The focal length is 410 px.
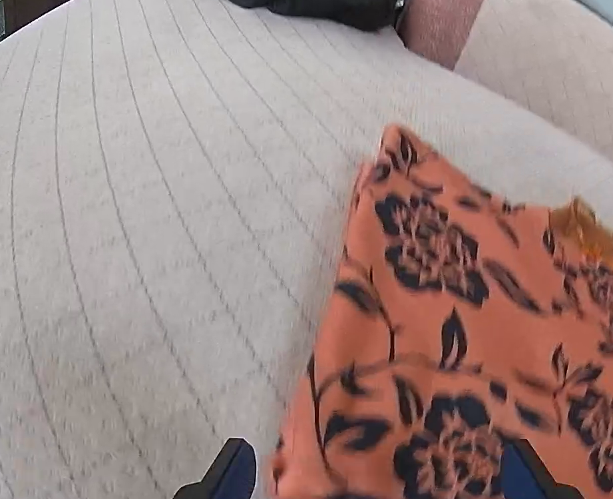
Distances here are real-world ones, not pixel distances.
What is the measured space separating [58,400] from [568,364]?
270 mm

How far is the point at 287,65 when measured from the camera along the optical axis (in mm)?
403

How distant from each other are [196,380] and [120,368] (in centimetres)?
3.7

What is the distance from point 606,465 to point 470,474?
93 mm

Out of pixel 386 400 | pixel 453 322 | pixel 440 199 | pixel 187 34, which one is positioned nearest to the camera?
pixel 386 400

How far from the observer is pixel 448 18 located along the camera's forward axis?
529mm

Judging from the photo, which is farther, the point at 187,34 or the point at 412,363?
the point at 187,34

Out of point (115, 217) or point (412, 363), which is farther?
point (115, 217)

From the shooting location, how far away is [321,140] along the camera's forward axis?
0.321 metres

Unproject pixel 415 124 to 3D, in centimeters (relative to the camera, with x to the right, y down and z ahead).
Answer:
(10.2, -12.7, 38.3)

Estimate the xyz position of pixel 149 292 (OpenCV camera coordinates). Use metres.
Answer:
(-0.081, 0.019, 0.198)

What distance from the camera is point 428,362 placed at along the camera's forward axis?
17.2 cm

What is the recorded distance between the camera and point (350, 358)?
0.162 metres

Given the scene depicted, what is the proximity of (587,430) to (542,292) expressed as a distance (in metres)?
0.095

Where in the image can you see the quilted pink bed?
[76, 278]

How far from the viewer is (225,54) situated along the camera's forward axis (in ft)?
1.299

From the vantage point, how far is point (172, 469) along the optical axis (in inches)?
5.68

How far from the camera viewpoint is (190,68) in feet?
1.192

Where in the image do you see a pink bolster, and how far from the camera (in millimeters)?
[543,53], 514 millimeters
